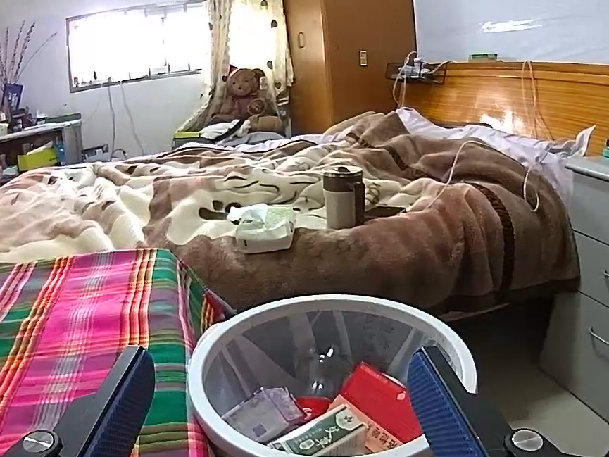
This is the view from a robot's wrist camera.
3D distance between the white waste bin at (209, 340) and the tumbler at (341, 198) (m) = 0.54
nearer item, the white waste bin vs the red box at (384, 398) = red box
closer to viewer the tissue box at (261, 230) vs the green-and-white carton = green-and-white carton
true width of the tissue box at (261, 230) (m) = 0.11
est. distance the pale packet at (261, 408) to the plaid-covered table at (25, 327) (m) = 0.29
